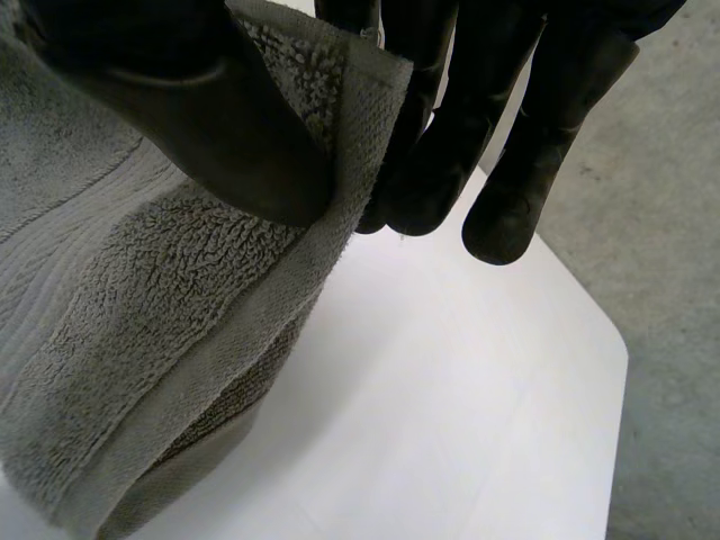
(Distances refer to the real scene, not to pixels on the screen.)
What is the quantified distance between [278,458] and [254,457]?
0.014 meters

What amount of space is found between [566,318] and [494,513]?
1.020 ft

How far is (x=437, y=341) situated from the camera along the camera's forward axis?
0.378 metres

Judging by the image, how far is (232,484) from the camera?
0.225 m

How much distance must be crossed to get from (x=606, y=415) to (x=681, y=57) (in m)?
0.415

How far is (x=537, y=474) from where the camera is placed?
1.214 feet

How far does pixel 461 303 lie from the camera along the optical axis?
0.432 metres

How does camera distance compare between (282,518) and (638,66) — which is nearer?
(282,518)

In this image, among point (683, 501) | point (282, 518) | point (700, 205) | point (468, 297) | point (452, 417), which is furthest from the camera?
point (683, 501)

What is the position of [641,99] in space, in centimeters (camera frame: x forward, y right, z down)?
(53.3, 34.7, -20.3)

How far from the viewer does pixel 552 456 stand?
0.396 meters

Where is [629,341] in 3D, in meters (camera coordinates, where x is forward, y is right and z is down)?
(0.643, 0.400, 0.110)

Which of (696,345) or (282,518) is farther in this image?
(696,345)

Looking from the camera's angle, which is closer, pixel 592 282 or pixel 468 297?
pixel 468 297

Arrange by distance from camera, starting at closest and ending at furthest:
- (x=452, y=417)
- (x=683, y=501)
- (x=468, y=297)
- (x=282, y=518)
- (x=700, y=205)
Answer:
(x=282, y=518)
(x=452, y=417)
(x=468, y=297)
(x=700, y=205)
(x=683, y=501)

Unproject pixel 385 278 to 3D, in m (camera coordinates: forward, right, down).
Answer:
(0.384, 0.025, 0.010)

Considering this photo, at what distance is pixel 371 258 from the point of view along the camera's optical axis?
1.270 ft

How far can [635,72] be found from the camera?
528 mm

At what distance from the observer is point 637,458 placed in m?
0.704

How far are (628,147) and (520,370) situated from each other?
0.339 meters

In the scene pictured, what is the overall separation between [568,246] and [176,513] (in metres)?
0.608

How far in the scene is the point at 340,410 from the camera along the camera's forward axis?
28.5cm

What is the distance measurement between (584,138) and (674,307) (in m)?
0.260
